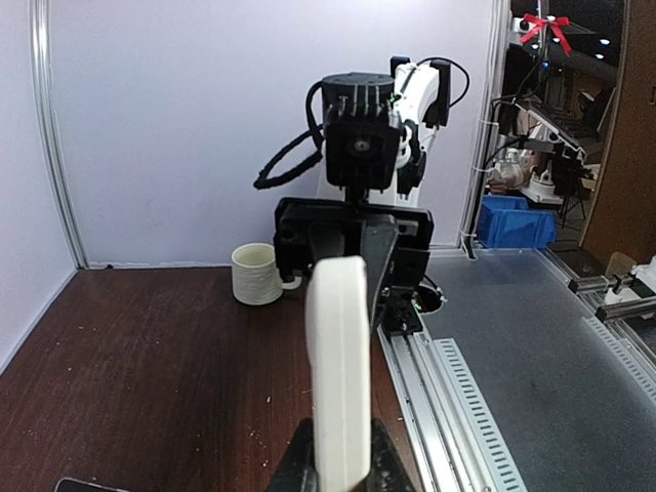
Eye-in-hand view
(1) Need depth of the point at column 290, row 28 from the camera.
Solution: 22.7 inches
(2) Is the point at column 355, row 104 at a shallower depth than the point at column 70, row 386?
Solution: Yes
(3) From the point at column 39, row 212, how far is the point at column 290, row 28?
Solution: 27.1 inches
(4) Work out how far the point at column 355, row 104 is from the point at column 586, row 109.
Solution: 148.3 inches
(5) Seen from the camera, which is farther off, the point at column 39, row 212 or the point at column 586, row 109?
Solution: The point at column 586, row 109
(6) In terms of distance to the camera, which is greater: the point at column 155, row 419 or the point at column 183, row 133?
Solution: The point at column 183, row 133
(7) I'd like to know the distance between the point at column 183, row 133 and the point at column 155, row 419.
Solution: 22.0 inches
